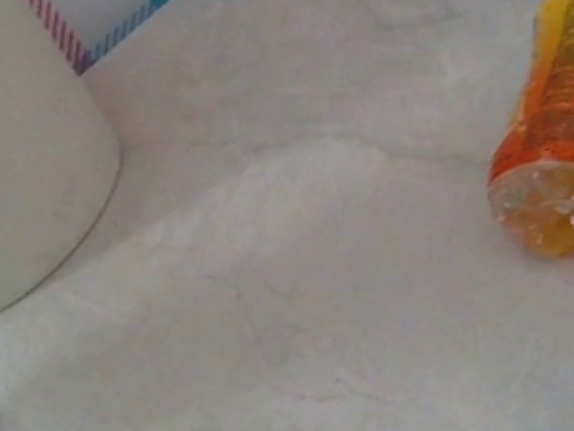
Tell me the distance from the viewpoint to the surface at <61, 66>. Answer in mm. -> Roughly 489 mm from the viewpoint.
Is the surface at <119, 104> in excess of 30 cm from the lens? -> Yep
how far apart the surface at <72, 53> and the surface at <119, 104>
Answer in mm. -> About 169 mm.
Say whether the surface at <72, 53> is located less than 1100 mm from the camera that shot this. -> Yep
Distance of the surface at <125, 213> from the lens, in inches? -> Depth: 19.9 in.
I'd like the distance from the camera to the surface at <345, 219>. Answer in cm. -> 40.9 cm, roughly.
